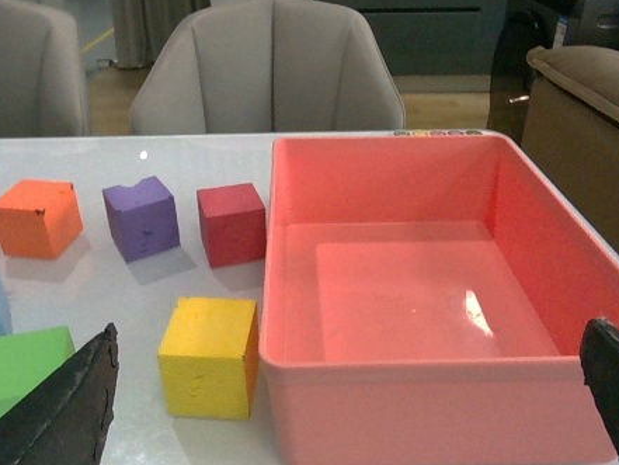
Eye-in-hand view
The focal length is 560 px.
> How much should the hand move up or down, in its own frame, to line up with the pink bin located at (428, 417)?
7.9 inches down.
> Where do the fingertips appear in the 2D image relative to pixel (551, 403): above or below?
Above.
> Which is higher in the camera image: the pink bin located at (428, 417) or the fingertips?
The fingertips.
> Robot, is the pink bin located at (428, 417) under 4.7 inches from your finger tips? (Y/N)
N.
